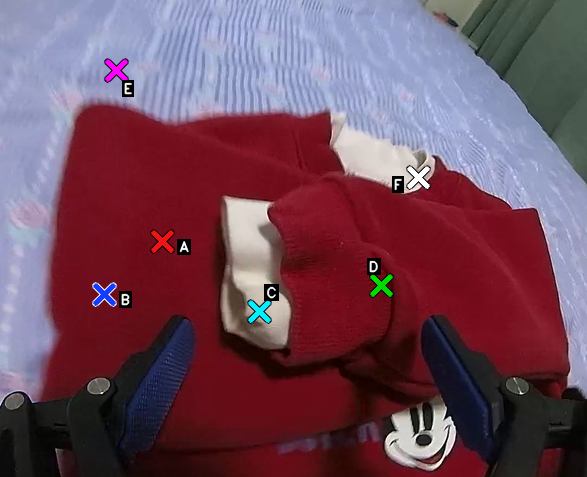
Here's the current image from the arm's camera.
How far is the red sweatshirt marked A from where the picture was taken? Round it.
5 in

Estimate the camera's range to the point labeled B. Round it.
5 in

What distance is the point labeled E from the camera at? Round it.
8 in

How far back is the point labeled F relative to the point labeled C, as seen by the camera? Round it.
5 in

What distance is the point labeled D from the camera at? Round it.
5 in

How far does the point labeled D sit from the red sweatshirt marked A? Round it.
4 in

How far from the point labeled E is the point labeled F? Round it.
10 in

